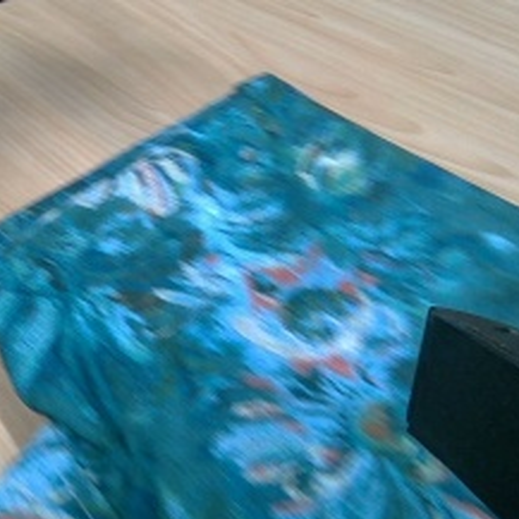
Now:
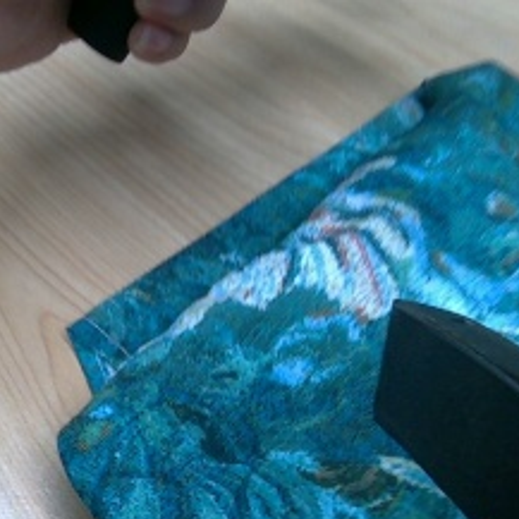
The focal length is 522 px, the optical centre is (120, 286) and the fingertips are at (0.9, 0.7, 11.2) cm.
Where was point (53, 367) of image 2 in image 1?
out of view
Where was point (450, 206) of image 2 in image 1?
[217, 154]
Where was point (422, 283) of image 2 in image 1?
[194, 197]
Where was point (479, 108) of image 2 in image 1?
[248, 100]
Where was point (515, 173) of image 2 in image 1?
[263, 137]
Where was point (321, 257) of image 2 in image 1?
[130, 180]
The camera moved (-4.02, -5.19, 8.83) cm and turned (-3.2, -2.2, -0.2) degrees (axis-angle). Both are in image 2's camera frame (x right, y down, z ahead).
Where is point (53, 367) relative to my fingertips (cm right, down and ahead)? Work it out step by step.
In image 1: out of view, so can't triangulate
Depth by eye ≈ 15.5 cm
Right of the camera = (x − centre x) × depth / focal length = (53 − 120) × 15.5 / 522 = -2.0 cm
Down from the camera = (y − centre y) × depth / focal length = (367 − 286) × 15.5 / 522 = 2.4 cm
Offset = (right, down, depth) − fingertips = (-2.0, 2.4, 15.5) − (0.9, 0.7, 11.2) = (-2.9, 1.7, 4.3) cm
Would closing now pinch that exact spot? no
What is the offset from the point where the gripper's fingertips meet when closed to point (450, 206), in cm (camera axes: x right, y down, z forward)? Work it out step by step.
In image 1: (217, 154)
Lens distortion: small
Corrected for the turn = (217, 154) rotated by (3.2, 2.2, 0.2) degrees = (240, 122)
Shift in x = 240 − 450 = -210 px
Pixels from centre = 240 − 120 = 120 px
Depth = (focal length × move right − pixels from centre × move ahead) / shift = (522 × (-4.02) − 120 × 8.83) / (-210) = (-2098.44 − 1059.6) / (-210) = -3158.04 / (-210) = 15.0 cm
Right of the camera = (x − centre x) × depth / focal length = (450 − 120) × 15.0 / 522 = 9.5 cm
Down from the camera = (y − centre y) × depth / focal length = (206 − 286) × 15.0 / 522 = -2.3 cm
Offset = (right, down, depth) − fingertips = (9.5, -2.3, 15.0) − (0.9, 0.7, 11.2) = (8.6, -3.0, 3.8) cm
Would closing now pinch that exact spot? no
